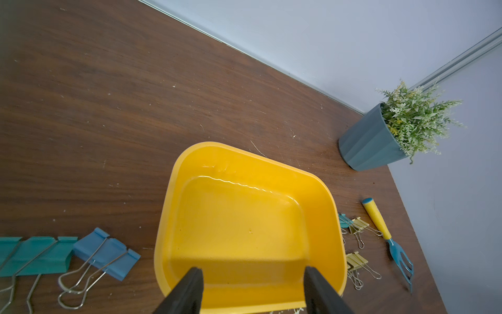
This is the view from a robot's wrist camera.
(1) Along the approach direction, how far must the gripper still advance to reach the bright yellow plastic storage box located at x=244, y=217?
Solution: 0.145 meters
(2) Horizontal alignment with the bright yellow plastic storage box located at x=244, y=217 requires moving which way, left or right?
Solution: Left
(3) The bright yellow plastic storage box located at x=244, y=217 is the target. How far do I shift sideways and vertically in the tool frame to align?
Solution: Left: 0.010 meters / down: 0.092 meters
